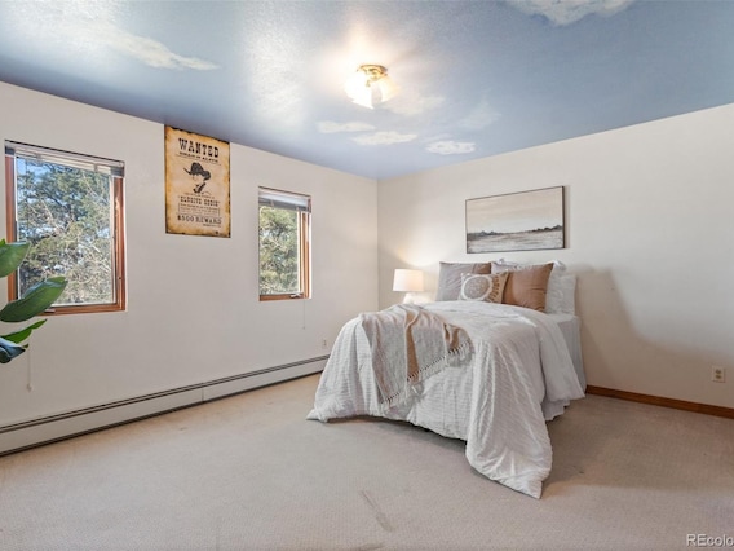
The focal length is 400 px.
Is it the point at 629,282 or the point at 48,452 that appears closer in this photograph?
the point at 48,452

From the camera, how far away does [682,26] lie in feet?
6.57

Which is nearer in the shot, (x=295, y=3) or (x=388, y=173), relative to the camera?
(x=295, y=3)

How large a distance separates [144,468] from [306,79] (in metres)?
2.45

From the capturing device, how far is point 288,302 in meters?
4.11

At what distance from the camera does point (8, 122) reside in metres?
2.42

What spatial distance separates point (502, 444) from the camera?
2117mm

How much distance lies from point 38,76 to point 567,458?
3.83 m

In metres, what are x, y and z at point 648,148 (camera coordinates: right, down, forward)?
(2.26, -1.02, 3.29)

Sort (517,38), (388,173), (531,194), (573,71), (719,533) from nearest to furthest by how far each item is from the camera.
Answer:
(719,533) → (517,38) → (573,71) → (531,194) → (388,173)

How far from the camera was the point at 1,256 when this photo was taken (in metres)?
2.08

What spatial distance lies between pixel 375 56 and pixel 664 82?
189 centimetres

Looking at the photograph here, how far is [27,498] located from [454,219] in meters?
4.04

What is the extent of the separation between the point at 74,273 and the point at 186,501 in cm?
183

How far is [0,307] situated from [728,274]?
489 centimetres

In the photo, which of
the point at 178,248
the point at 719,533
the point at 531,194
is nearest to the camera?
the point at 719,533

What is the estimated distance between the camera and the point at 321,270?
4.46 m

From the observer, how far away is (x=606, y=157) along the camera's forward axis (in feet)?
11.5

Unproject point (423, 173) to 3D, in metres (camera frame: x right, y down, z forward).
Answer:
(0.65, -1.19, 4.73)

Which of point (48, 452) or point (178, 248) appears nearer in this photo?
point (48, 452)

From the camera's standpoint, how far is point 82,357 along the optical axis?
2.70 m

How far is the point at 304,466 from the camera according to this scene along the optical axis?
2.24 metres

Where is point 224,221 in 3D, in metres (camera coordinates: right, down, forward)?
(-1.29, -0.48, 3.57)
